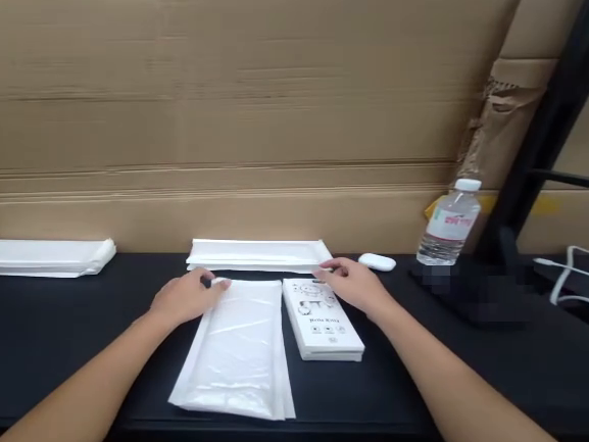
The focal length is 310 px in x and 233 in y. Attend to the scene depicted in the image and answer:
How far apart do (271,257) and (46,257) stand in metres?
0.41

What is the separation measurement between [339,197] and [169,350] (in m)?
0.44

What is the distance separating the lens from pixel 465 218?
0.62 meters

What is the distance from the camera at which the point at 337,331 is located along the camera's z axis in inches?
15.99

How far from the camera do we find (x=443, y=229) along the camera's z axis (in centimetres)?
62.7

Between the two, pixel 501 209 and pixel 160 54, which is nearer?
pixel 160 54

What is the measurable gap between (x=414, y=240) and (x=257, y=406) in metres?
0.51

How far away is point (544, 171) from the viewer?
0.65 meters

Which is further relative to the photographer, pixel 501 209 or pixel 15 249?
pixel 501 209

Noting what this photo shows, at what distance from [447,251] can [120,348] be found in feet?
1.91

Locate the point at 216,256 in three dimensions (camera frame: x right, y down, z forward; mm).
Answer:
(-144, 86, 559)

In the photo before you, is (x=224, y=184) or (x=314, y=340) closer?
(x=314, y=340)

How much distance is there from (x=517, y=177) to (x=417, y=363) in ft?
1.60

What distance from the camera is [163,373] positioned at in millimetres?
312

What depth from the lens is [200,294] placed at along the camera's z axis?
0.41 meters

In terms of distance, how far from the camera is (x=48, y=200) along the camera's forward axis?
20.08 inches

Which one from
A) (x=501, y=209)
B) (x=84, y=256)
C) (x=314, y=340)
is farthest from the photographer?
(x=501, y=209)

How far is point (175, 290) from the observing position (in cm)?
40.5

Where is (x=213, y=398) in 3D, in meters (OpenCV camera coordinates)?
(-0.078, 0.221, 0.298)

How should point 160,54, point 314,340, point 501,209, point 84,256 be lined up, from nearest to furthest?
1. point 314,340
2. point 160,54
3. point 84,256
4. point 501,209

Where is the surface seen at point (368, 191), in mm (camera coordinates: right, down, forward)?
(131, -73, 637)

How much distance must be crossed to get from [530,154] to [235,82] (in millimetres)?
522

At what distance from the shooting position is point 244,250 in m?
0.59
